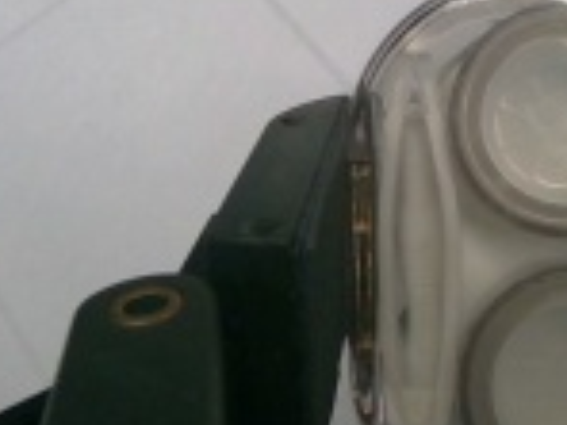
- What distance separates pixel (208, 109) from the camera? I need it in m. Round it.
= 0.21
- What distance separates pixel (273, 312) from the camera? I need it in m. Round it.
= 0.07
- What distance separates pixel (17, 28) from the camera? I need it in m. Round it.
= 0.23
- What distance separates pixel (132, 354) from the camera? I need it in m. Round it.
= 0.07
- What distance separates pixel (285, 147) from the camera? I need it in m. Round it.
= 0.09
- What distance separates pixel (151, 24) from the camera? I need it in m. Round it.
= 0.22
